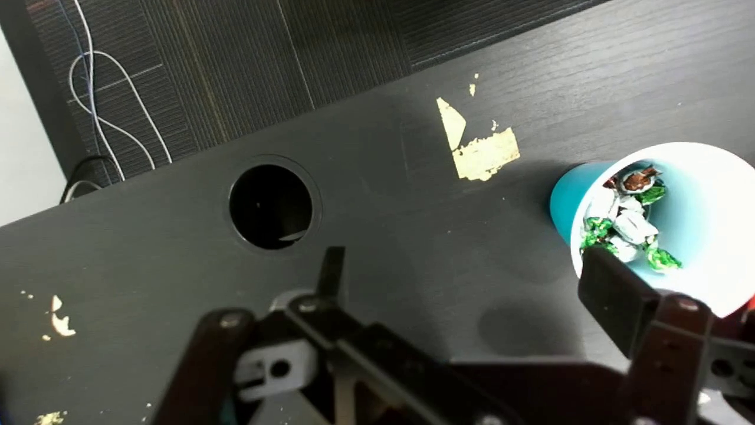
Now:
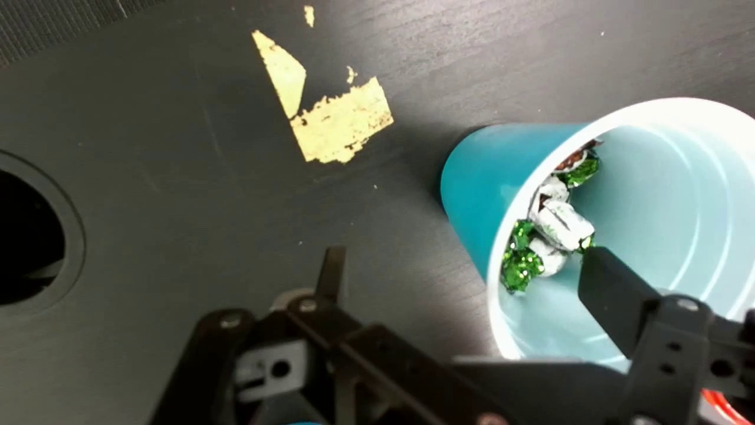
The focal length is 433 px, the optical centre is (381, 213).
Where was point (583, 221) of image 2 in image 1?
[649, 225]
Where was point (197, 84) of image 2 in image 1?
[401, 127]
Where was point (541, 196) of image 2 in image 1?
[619, 207]
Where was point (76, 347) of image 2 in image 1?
[303, 283]
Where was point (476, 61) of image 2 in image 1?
[581, 119]
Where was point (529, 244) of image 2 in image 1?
[610, 239]
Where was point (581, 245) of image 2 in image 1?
[647, 240]
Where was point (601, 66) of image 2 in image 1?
[678, 126]
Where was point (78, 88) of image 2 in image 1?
[336, 127]
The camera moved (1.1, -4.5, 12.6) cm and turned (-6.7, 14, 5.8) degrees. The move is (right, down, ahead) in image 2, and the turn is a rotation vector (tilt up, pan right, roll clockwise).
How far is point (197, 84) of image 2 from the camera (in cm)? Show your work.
Same point in image 1: (401, 127)
Lens distortion: small
Without the rotation = (401, 127) rotated by (6.7, -14, -5.8) degrees = (281, 74)
Parallax in x = 281 − 197 = 84 px
Pixels from centre = 281 − 381 = -100 px
Depth = (focal length × move right − pixels from centre × move ahead) / parallax = (433 × 1.1 − (-100) × 12.6) / 84 = (476.3 − (-1260)) / 84 = 1736.3 / 84 = 20.7 cm
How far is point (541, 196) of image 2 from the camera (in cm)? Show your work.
Same point in image 1: (619, 207)
Lens distortion: small
Without the rotation = (619, 207) rotated by (6.7, -14, -5.8) degrees = (493, 142)
Parallax in y = 142 − 196 = -54 px
Pixels from centre = 142 − 213 = -71 px
Depth = (focal length × move down − pixels from centre × move ahead) / parallax = (433 × (-4.5) − (-71) × 12.6) / (-54) = (-1948.5 − (-894.6)) / (-54) = -1053.9 / (-54) = 19.5 cm
